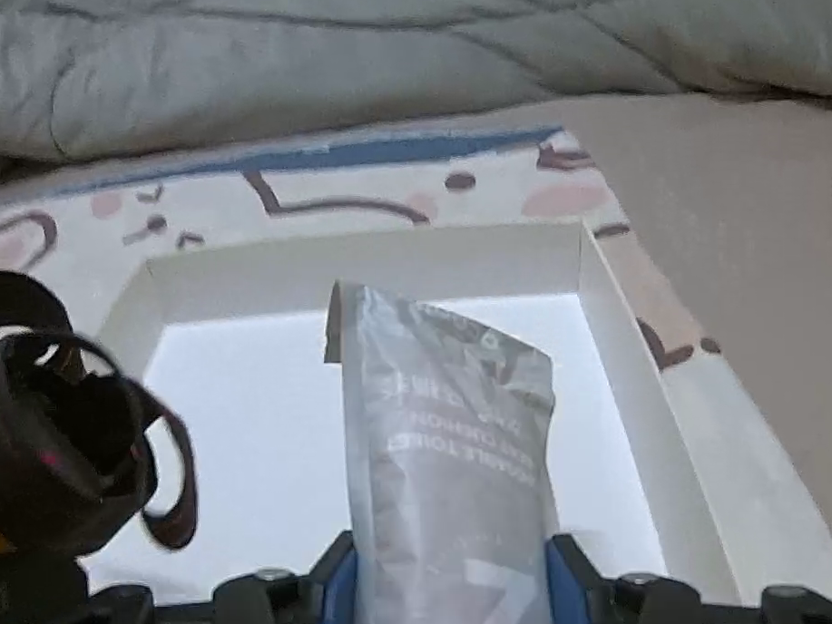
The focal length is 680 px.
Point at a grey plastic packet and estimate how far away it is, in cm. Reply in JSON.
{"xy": [449, 401], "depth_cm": 14.0}
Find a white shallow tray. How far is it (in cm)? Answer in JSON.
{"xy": [222, 331], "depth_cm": 39.0}
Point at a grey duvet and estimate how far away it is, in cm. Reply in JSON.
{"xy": [82, 41], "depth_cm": 64.4}
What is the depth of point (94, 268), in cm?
44.9
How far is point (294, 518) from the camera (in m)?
0.28
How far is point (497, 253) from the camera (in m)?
0.39
